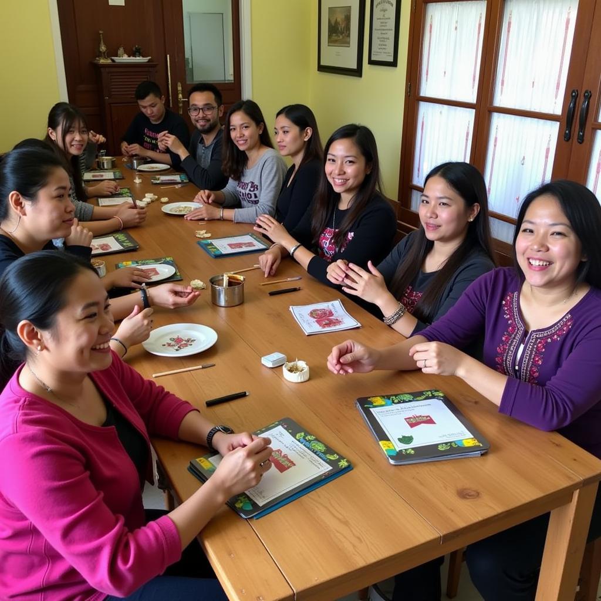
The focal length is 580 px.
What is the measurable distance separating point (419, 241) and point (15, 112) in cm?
426

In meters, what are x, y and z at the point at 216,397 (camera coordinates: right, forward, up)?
(-0.20, 1.42, -0.23)

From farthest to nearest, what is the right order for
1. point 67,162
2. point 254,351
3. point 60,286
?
point 67,162 → point 254,351 → point 60,286

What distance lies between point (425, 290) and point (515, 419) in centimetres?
67

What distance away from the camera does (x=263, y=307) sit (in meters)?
1.95

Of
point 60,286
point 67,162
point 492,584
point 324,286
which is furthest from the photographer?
point 67,162

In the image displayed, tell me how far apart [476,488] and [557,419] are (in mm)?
289

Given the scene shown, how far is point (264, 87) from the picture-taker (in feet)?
18.5

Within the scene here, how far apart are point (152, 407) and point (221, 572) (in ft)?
1.53

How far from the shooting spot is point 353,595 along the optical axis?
176 centimetres

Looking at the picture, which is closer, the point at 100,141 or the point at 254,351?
the point at 254,351

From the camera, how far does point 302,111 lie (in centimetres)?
293

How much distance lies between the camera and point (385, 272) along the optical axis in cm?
215

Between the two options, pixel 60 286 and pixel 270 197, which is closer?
pixel 60 286

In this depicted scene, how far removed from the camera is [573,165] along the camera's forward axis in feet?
9.78

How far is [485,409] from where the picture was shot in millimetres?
1364

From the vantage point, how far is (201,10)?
528cm

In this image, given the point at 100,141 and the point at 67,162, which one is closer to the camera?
the point at 67,162

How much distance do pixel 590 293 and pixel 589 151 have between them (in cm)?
182

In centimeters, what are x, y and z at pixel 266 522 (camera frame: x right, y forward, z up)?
(-6, 103, -39)

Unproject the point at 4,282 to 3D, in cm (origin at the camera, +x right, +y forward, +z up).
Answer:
(-53, 104, 3)

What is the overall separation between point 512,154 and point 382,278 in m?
1.97

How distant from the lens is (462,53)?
369 cm
